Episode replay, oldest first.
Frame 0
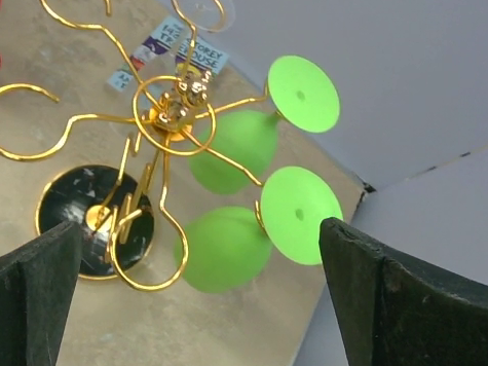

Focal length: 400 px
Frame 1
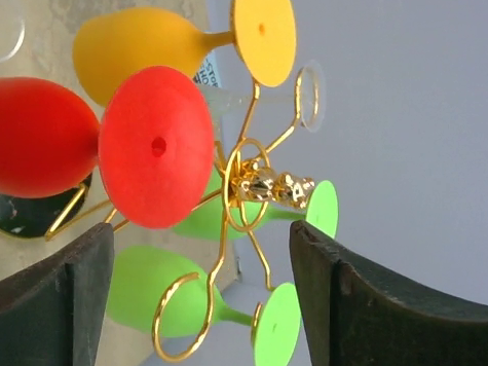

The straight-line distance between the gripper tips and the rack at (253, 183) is 137 millimeters.
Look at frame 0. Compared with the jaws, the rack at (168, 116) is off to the left.
